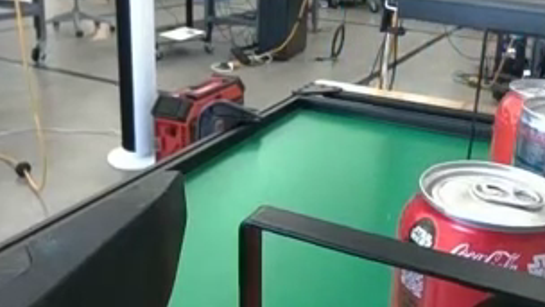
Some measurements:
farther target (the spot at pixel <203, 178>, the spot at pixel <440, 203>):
the spot at pixel <203, 178>
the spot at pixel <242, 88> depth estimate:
2.56 meters
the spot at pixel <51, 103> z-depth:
3.14 meters
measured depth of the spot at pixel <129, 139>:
2.48 meters
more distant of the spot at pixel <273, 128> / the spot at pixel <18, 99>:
the spot at pixel <18, 99>
